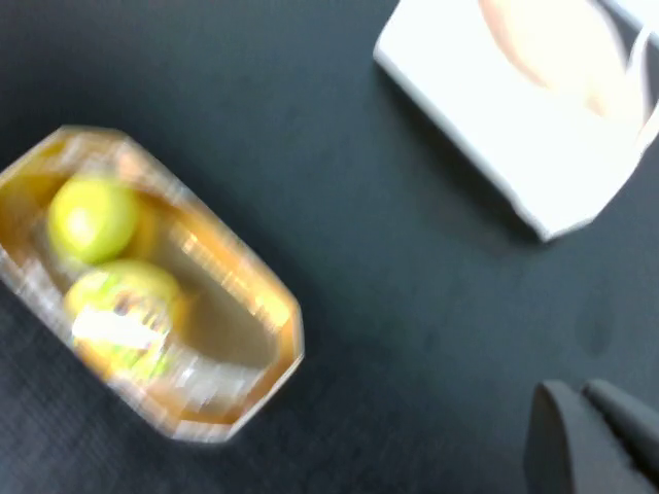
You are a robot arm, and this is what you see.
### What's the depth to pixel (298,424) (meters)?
0.391

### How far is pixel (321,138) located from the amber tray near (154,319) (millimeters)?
182

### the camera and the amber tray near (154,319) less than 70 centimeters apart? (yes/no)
yes

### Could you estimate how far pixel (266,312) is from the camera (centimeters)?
40.3

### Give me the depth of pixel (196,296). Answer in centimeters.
39.7

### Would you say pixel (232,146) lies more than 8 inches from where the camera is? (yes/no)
yes

